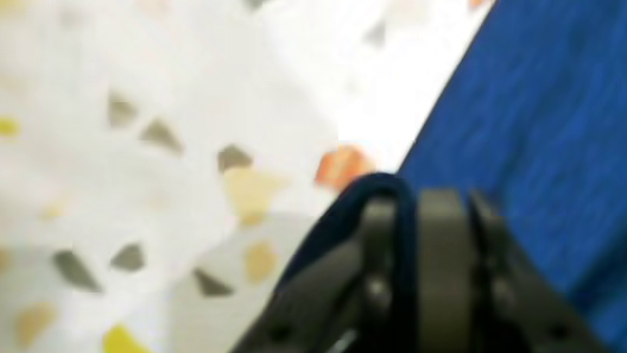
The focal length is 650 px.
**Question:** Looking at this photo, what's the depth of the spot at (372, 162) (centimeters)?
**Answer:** Approx. 16.0 cm.

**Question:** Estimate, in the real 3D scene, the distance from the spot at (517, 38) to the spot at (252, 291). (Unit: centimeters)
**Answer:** Approx. 9.1 cm.

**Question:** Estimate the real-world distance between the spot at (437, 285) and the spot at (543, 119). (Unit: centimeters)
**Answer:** Approx. 8.5 cm.

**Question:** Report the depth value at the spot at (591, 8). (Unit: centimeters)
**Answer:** Approx. 16.5 cm.

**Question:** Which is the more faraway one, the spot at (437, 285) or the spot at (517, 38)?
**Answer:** The spot at (517, 38).

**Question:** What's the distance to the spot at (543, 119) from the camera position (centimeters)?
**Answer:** Approx. 16.3 cm.

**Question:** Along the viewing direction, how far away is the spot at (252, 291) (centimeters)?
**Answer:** Approx. 15.8 cm.

